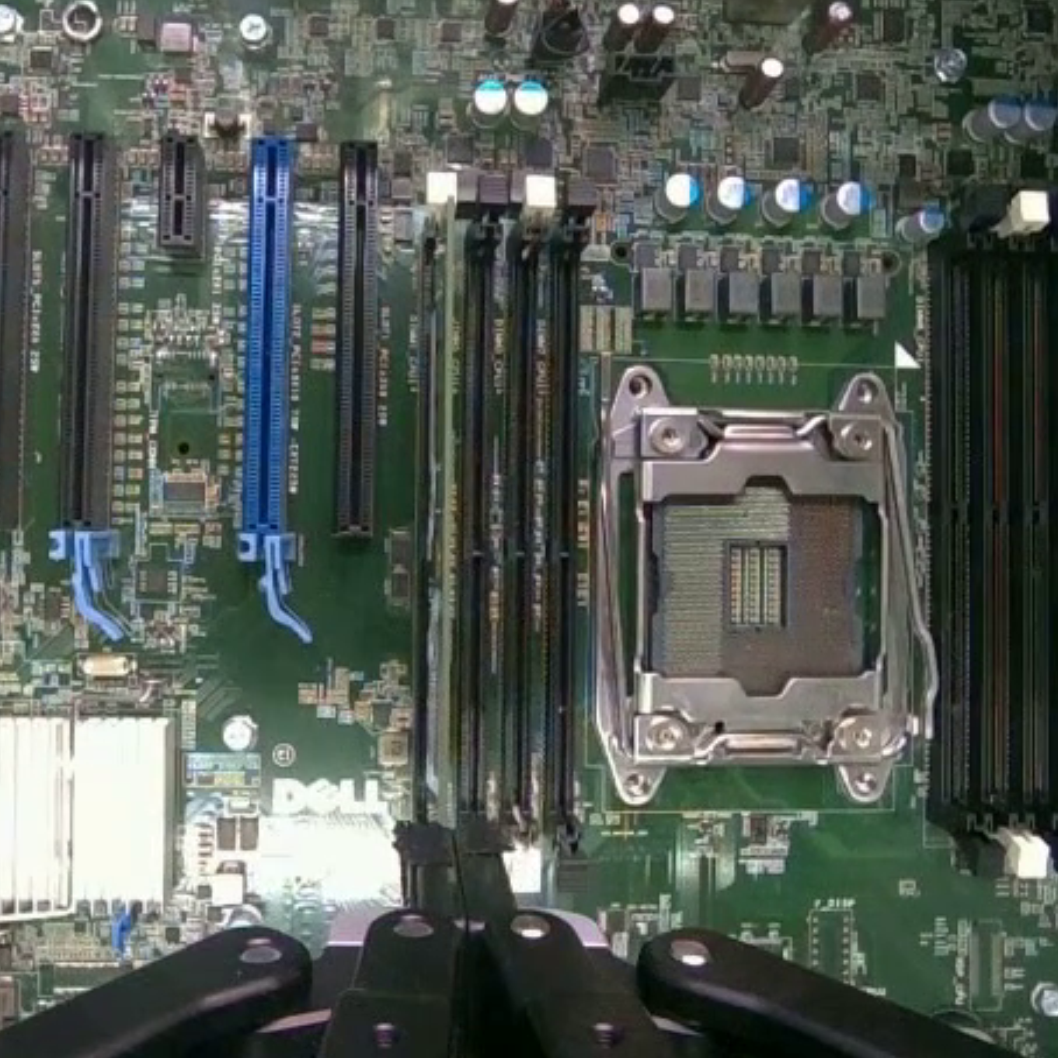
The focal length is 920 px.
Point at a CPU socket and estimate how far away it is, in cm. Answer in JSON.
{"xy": [753, 532], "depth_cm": 21.7}
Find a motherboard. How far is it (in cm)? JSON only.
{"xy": [516, 388], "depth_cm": 21.6}
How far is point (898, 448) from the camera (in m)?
0.220
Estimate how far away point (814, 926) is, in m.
0.218
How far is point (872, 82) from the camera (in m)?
0.224
